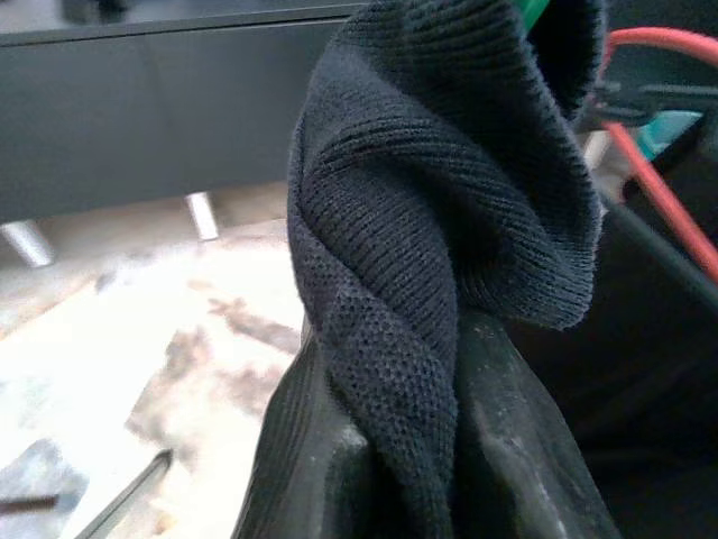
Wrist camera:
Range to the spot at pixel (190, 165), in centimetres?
~88.2 centimetres.
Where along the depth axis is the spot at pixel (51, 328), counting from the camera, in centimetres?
~95.2 centimetres.
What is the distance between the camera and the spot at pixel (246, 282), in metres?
~1.046 metres.
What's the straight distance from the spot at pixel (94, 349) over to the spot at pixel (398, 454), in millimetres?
~1035 millimetres.
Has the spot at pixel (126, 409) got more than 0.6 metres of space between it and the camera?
Yes.
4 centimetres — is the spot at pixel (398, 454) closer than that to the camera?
No.
